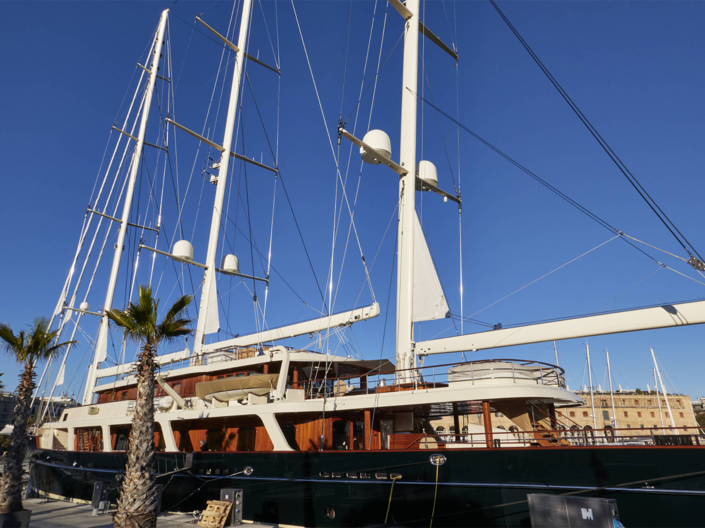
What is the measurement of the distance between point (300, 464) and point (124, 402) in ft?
31.5

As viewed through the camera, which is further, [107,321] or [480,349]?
[107,321]

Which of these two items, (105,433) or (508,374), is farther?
(105,433)

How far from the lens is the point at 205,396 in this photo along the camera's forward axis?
14.9 metres

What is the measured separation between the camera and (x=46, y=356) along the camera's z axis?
618 inches

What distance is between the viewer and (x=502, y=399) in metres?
10.7

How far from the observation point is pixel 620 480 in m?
8.50

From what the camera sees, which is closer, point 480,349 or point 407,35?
point 480,349

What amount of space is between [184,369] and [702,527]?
51.3 feet

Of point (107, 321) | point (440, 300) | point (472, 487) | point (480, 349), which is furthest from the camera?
point (107, 321)

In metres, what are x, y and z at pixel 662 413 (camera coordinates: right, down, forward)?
(39.47, 19.02, 59.12)

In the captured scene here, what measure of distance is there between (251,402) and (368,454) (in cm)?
442

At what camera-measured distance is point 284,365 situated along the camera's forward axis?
535 inches

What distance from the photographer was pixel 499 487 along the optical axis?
9453 mm

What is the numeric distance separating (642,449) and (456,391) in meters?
3.73

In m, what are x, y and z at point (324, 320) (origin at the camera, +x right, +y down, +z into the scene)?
(-1.04, 2.08, 17.19)

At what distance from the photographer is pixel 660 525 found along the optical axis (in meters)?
8.03

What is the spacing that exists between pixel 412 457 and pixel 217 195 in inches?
688

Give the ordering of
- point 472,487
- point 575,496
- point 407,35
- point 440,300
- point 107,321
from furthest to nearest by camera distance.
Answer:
point 107,321 > point 407,35 > point 440,300 > point 472,487 > point 575,496

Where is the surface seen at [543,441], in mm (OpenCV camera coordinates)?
(4079, 3804, 9945)

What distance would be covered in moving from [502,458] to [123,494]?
26.5 feet

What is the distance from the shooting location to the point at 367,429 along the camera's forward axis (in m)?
12.0

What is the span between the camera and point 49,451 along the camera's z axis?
20859 millimetres
